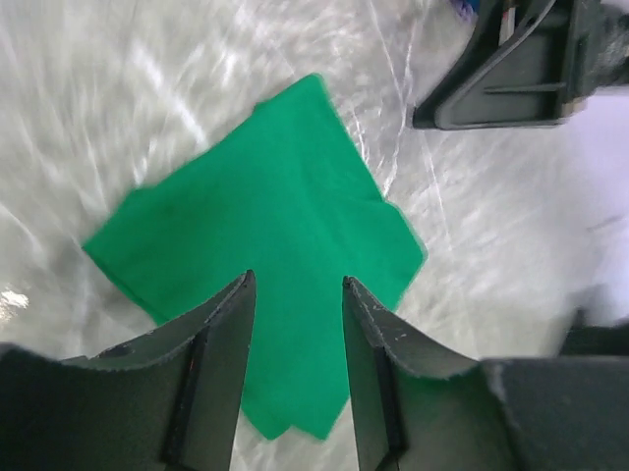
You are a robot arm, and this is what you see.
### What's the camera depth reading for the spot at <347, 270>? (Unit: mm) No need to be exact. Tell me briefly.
329 mm, roughly.

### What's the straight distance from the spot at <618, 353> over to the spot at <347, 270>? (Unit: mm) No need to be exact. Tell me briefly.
approx 471 mm

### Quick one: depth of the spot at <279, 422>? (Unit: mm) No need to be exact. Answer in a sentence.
I'd say 280 mm.

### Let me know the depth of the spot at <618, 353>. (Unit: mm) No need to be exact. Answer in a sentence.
I'd say 535 mm.

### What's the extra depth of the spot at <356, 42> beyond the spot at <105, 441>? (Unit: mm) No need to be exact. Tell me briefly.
by 331 mm

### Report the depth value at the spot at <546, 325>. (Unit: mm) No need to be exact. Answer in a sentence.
It's about 541 mm away.

